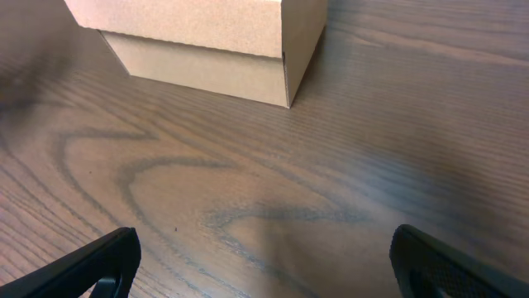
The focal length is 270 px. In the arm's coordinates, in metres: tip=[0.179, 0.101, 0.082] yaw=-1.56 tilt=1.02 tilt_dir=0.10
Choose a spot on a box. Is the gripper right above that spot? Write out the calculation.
Box: at (226, 46)
Going straight down, the gripper lands at: (283, 281)
Offset right in the image ≈ -0.029 m
Offset up in the image ≈ 0.144 m
Image right, in the arm's axes = (cos(yaw), sin(yaw)) = (cos(-1.56), sin(-1.56)) = (0.011, -1.000)
Image up, in the arm's axes = (-sin(yaw), cos(yaw)) = (1.000, 0.011)
Move = offset right × image right + offset up × image up = -0.029 × (0.011, -1.000) + 0.144 × (1.000, 0.011) = (0.144, 0.031) m
Target = tip + move = (0.179, 0.101) + (0.144, 0.031) = (0.323, 0.132) m
Length of the move = √(0.144² + 0.031²) = 0.147 m
Lined up (within 0.02 m)? 0.147 ≥ 0.02, so no
